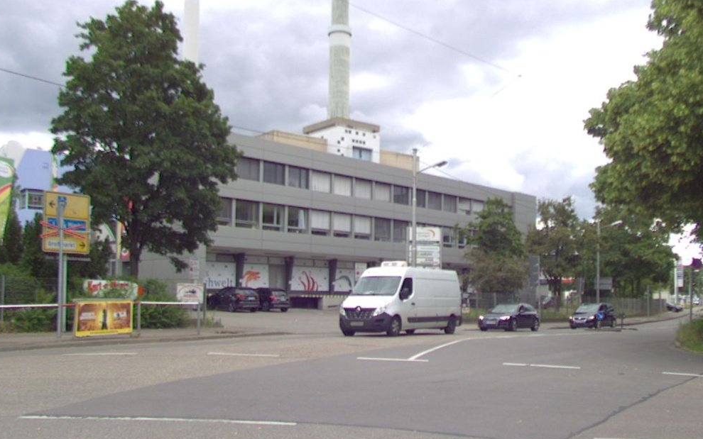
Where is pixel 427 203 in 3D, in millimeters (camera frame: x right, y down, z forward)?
(7213, -1417, 67490)

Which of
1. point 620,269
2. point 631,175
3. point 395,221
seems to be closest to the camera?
point 631,175

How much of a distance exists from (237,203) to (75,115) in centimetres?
2637

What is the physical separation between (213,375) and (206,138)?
14.9m

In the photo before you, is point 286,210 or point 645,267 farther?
point 645,267

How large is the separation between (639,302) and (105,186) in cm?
6055

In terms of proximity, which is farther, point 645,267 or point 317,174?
point 645,267

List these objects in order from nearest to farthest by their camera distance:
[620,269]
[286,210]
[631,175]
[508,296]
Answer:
1. [631,175]
2. [508,296]
3. [286,210]
4. [620,269]

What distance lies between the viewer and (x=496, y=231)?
50.6 m

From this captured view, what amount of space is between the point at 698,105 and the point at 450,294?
41.7ft

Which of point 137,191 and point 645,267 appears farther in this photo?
point 645,267

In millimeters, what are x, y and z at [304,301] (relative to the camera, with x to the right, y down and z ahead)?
(-3899, 6704, 59181)

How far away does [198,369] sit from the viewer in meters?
12.2

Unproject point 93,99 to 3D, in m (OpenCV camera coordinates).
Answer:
(-8.98, -4.04, 25.12)

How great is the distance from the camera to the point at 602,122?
28044 mm

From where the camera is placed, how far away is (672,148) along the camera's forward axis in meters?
16.0

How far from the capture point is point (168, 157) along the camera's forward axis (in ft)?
78.5

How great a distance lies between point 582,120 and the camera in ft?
93.7

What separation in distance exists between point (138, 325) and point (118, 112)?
847 cm

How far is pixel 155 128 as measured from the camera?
24.4m

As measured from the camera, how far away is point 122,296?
928 inches

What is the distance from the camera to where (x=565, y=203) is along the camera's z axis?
190 ft

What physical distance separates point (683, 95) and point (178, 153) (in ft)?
51.0
